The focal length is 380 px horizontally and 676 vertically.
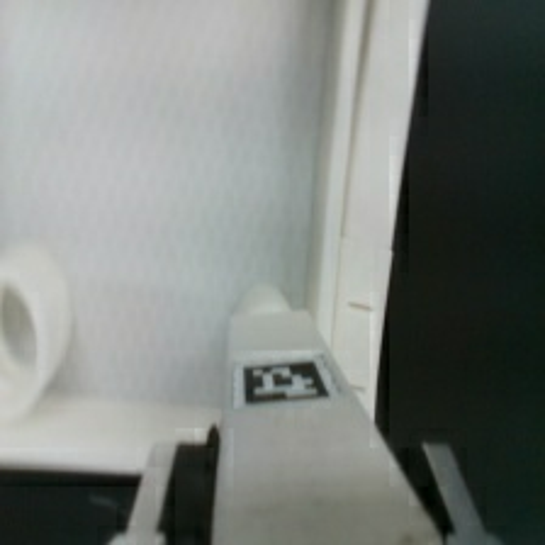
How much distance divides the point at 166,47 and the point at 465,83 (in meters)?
0.139

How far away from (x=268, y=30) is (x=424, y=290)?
0.342ft

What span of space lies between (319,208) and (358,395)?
0.049 meters

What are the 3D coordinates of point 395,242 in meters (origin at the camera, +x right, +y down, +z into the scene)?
(0.058, -0.007, 0.189)

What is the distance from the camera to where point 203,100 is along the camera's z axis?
6.69 inches

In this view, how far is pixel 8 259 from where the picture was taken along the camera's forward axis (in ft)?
0.526

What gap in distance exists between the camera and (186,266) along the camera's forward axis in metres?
0.177

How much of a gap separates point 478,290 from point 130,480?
0.592 ft

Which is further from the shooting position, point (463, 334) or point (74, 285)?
point (463, 334)

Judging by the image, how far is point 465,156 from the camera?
18.9 cm

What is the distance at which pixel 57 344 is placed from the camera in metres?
0.161

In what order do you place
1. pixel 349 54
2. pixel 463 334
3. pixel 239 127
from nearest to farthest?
pixel 349 54, pixel 239 127, pixel 463 334

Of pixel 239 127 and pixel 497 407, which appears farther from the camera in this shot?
pixel 497 407

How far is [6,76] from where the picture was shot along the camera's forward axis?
15.8 cm

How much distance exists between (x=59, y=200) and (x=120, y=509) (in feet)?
0.280

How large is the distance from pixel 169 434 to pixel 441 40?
6.27 inches

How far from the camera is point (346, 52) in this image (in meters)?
0.152

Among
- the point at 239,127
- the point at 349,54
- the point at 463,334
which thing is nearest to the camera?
the point at 349,54

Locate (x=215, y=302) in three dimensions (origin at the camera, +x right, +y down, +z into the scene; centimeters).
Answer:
(-2.9, 0.9, 18.0)

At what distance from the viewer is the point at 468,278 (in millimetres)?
196

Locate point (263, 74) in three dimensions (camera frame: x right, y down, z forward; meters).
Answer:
(-0.006, -0.049, 0.172)

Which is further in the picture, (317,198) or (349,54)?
(317,198)

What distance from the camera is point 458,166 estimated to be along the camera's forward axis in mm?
189
